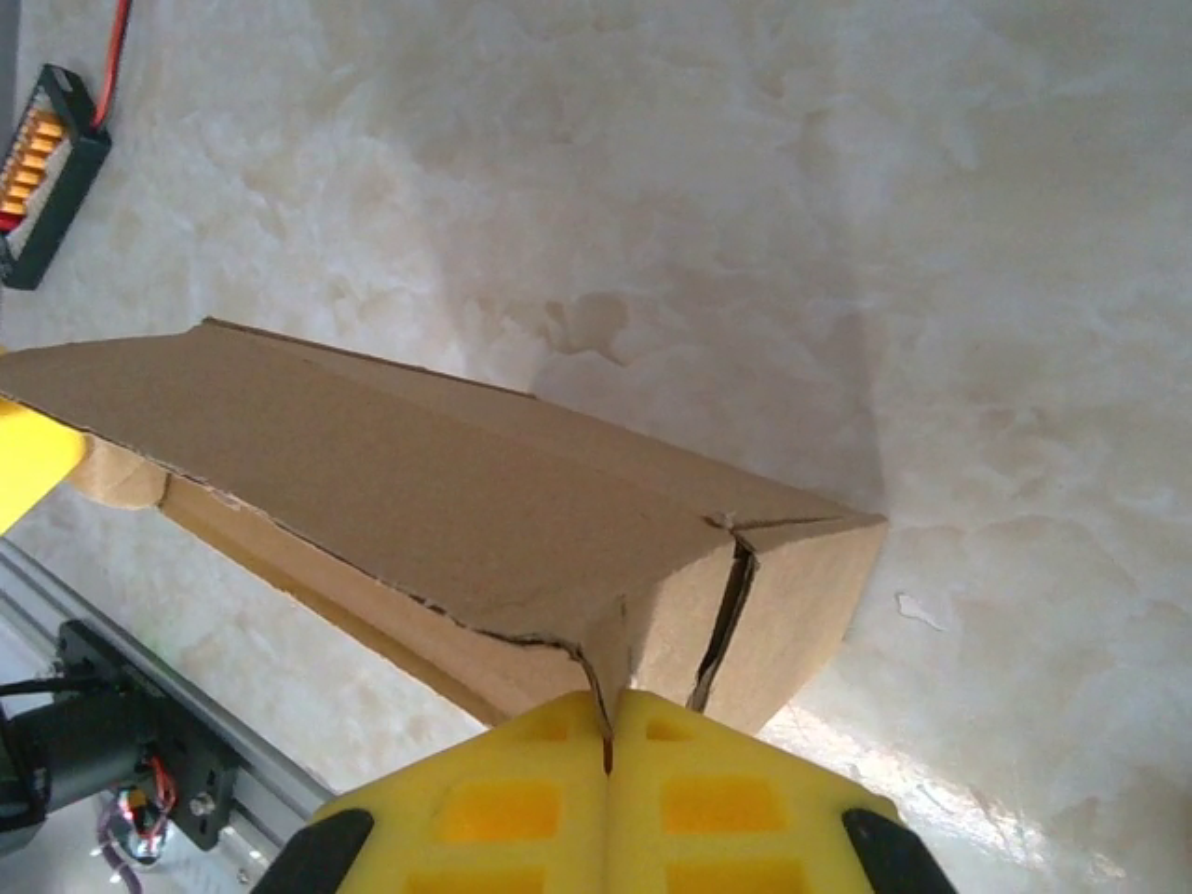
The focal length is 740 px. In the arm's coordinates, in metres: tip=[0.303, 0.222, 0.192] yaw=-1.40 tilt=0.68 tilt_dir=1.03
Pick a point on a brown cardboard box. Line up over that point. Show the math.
Brown cardboard box: at (518, 548)
Going straight down, the gripper lands at: (833, 573)
Offset right in the image: about -0.012 m
Offset up in the image: about 0.022 m
Image right, in the arm's axes = (cos(yaw), sin(yaw)) = (cos(-1.40), sin(-1.40)) = (0.170, -0.985)
Image up, in the arm's axes = (-sin(yaw), cos(yaw)) = (0.985, 0.170)
Move = offset right * image right + offset up * image up = -0.012 * (0.170, -0.985) + 0.022 * (0.985, 0.170) = (0.020, 0.016) m
New position = tip + move = (0.303, 0.222) + (0.020, 0.016) = (0.323, 0.238) m
Distance to move = sqrt(0.020^2 + 0.016^2) = 0.026 m
Lined up to begin with (within 0.02 m)? 0.026 >= 0.02, so no
